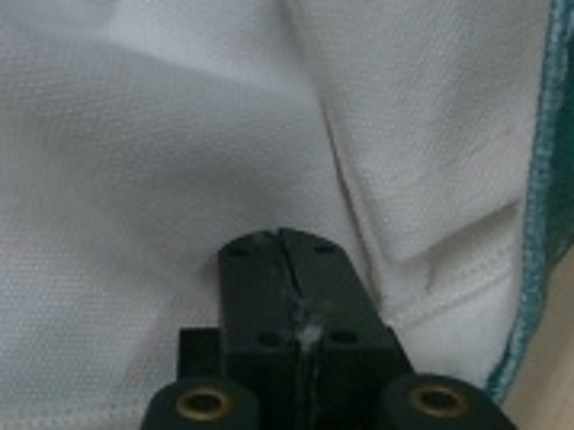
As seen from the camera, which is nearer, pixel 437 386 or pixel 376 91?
pixel 437 386

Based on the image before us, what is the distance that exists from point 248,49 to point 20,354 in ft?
0.180

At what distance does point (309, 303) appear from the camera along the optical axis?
0.086 metres

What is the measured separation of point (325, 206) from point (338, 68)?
2.1 centimetres

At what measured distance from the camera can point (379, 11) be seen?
3.81 inches

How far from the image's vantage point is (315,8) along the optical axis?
99 mm

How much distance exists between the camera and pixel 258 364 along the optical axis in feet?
0.255

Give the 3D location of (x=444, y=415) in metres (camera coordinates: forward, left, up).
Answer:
(0.071, -0.016, -0.020)

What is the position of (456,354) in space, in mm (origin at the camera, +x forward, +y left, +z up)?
(92, -22, -18)

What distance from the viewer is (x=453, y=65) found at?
0.094 meters

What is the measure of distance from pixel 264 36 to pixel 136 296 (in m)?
0.043

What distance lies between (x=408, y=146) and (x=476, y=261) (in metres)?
0.018

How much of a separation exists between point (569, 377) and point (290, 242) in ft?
0.160

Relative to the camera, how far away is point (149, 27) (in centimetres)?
10.4

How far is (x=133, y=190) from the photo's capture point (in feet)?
0.319

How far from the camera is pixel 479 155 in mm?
94

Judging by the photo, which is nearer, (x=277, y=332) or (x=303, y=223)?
(x=277, y=332)

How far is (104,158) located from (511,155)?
0.177 feet

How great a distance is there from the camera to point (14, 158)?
0.302 feet

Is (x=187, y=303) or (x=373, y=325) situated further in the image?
(x=187, y=303)

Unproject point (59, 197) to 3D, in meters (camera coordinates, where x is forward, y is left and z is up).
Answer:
(0.094, 0.032, 0.002)
